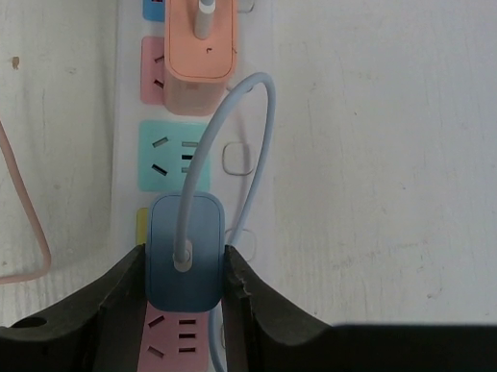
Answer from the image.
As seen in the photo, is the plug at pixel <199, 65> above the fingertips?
Yes.
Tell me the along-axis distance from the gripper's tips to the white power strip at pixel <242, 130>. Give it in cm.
7.1 cm.
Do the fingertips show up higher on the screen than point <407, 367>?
Yes.
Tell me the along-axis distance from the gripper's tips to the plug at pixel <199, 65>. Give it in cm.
4.7 cm.
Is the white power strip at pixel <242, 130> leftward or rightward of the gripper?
Right.
